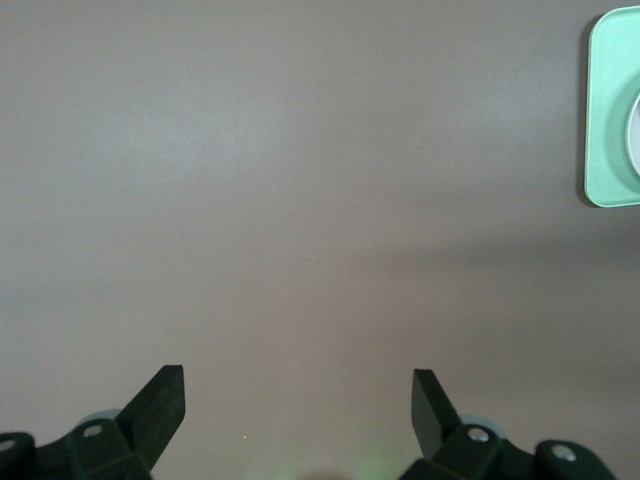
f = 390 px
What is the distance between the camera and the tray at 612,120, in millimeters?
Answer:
approximately 546 millimeters
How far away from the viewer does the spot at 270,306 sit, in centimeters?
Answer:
approximately 60.9 centimeters
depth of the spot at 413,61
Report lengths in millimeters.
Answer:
approximately 537 millimeters
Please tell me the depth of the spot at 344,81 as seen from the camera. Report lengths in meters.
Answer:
approximately 0.544 meters
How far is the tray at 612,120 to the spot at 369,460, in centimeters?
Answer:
approximately 64.9 centimeters
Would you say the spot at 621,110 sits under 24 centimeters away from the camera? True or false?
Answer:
false
